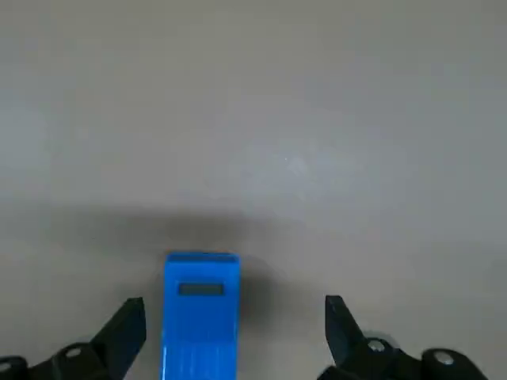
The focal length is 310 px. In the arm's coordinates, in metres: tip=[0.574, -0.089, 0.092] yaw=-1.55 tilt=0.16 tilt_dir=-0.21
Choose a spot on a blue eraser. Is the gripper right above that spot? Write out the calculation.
Blue eraser: at (201, 313)
Spot straight below the gripper: (239, 273)
Offset right in the image ≈ -0.027 m
Offset up in the image ≈ -0.026 m
Image right, in the arm's axes = (cos(yaw), sin(yaw)) = (cos(-1.55), sin(-1.55)) = (0.021, -1.000)
Image up, in the arm's axes = (-sin(yaw), cos(yaw)) = (1.000, 0.021)
Move = offset right × image right + offset up × image up = -0.027 × (0.021, -1.000) + (-0.026) × (1.000, 0.021) = (-0.027, 0.026) m
Goal = tip + move = (0.574, -0.089) + (-0.027, 0.026) = (0.547, -0.063) m
Length of the move = √((-0.027)² + 0.026²) = 0.037 m
Lined up (within 0.02 m)? 0.037 ≥ 0.02, so no
